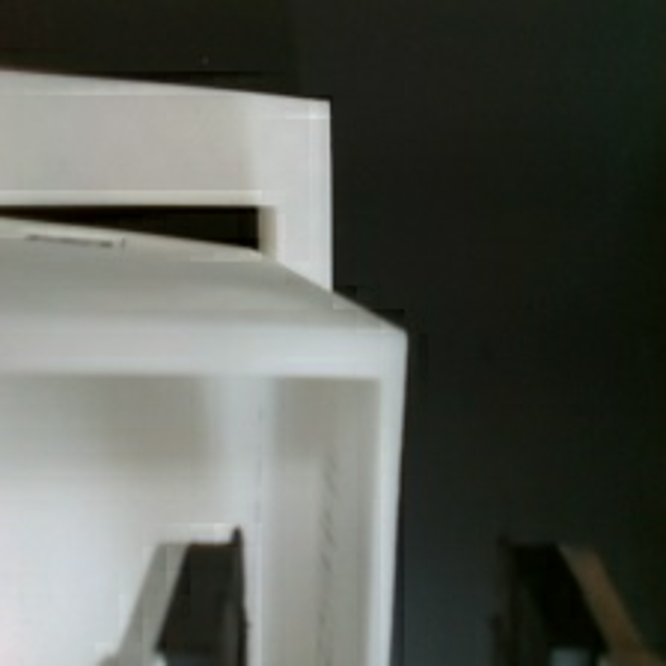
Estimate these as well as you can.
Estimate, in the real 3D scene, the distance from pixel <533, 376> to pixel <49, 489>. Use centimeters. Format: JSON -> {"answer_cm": 22.0}
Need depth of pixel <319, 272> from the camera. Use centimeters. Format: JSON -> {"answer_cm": 16.6}
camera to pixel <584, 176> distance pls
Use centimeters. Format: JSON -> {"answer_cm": 25.0}
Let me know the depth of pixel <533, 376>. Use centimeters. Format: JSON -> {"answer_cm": 24.7}
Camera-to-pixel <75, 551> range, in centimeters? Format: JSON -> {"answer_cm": 16.9}
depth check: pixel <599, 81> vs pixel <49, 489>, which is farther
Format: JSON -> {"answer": "pixel <599, 81>"}
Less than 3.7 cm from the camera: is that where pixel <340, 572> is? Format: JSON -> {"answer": false}
